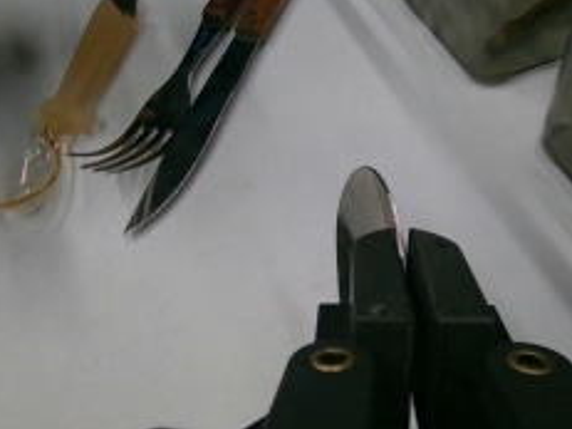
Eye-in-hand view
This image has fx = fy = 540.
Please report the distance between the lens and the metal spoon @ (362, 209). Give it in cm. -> 12.5
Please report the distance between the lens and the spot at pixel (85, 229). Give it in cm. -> 20.3
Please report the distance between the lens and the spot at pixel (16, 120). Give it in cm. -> 24.7
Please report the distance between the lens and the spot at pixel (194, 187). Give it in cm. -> 20.6
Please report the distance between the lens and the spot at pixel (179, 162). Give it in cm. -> 21.0
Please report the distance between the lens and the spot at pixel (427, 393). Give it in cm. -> 7.5
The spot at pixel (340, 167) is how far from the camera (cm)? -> 19.8
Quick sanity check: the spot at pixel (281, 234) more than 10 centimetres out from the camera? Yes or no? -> Yes.
